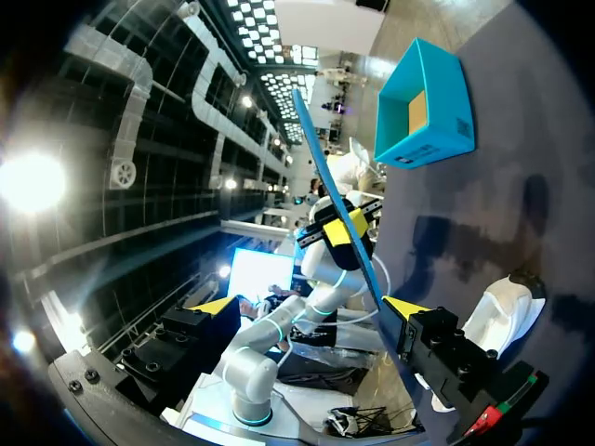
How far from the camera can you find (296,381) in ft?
7.808

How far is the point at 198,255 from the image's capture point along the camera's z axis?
5552 millimetres

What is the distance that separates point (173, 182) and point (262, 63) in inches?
208.99

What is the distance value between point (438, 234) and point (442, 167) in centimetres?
18.5

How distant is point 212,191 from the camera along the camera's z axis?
6109mm

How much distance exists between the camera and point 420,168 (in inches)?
21.74

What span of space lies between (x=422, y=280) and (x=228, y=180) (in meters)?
7.116

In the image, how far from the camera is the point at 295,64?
17.056 feet

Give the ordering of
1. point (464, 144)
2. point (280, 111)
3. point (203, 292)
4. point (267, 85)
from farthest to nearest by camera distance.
point (280, 111), point (267, 85), point (203, 292), point (464, 144)

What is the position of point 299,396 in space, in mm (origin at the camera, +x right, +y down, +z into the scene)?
(-163, 2498, 2117)

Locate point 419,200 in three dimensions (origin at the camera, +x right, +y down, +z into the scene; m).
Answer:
(0.349, -0.091, 0.555)

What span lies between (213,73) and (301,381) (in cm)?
764.5

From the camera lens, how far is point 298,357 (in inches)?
93.09

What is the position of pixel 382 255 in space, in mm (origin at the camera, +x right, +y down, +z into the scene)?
(317, 117, 821)

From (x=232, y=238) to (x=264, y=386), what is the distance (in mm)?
7219

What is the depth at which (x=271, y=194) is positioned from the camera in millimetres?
7612

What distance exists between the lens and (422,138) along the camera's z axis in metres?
0.350

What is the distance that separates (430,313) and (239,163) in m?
7.927

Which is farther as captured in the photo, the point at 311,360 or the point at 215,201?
the point at 215,201

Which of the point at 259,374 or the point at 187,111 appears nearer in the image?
the point at 259,374

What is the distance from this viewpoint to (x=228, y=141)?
19.843ft

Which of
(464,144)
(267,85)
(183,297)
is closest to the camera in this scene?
(464,144)

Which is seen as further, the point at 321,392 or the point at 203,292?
the point at 203,292
